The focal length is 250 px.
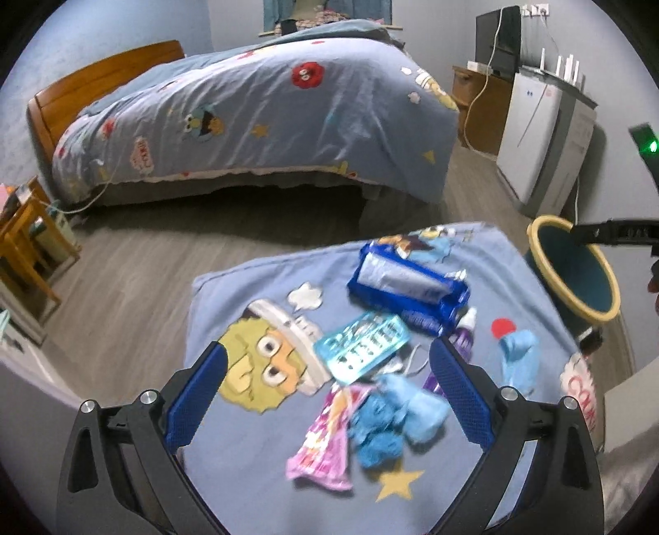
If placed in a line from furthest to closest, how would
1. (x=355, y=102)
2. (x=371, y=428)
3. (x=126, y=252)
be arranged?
(x=126, y=252) > (x=355, y=102) > (x=371, y=428)

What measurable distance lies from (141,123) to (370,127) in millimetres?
765

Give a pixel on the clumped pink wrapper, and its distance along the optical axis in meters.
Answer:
(323,445), 0.196 meters

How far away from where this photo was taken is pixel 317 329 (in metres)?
0.300

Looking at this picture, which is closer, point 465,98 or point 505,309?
point 505,309

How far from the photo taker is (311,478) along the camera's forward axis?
0.171 metres

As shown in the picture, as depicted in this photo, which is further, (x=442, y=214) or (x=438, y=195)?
(x=442, y=214)

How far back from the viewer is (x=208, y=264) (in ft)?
2.270

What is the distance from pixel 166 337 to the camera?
537 millimetres

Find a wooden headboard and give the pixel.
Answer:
(103, 78)

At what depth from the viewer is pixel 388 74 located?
42.5 cm

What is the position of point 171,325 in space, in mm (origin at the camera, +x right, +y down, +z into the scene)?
(-413, 140, 561)

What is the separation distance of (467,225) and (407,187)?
22.3 centimetres

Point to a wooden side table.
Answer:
(25, 243)

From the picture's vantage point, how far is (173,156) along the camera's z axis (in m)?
0.639

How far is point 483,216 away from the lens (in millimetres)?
797

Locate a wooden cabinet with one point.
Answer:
(482, 111)

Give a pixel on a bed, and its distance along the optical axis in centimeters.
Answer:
[255, 119], 53.7 centimeters

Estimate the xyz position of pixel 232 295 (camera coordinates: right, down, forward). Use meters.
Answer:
(-0.133, 0.032, 0.327)

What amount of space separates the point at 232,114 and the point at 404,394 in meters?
0.703

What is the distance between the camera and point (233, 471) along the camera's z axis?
0.187m

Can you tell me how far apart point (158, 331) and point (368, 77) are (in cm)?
80.6
